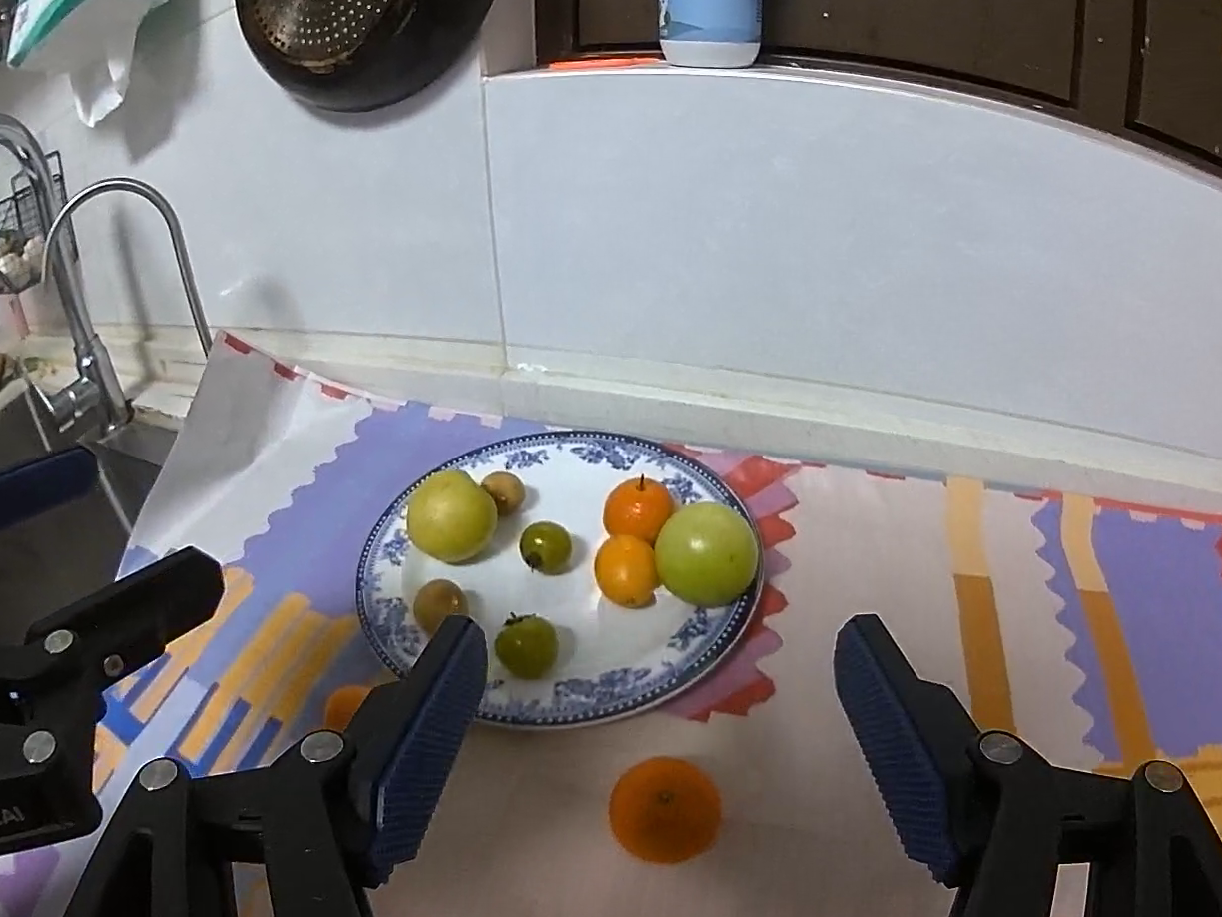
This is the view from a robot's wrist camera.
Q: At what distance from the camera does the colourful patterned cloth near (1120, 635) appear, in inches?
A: 10.7 in
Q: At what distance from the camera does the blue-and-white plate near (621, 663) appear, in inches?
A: 10.6 in
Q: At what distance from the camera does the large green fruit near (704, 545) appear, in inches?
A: 11.0 in
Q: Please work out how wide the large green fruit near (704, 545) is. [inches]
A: 1.9 in
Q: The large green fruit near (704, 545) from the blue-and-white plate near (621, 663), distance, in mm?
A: 66 mm
